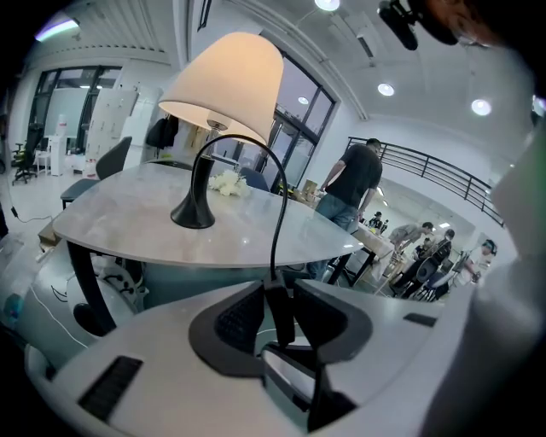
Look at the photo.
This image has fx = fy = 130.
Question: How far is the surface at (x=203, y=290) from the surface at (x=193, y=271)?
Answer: 7.4 inches

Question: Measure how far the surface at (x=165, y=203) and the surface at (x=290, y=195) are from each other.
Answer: 162.4 inches

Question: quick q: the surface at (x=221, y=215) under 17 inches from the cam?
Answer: yep

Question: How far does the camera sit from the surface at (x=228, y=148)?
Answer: 120.1 inches

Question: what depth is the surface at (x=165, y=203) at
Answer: 10.1 inches

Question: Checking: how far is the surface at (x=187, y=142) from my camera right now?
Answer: 90.1 inches

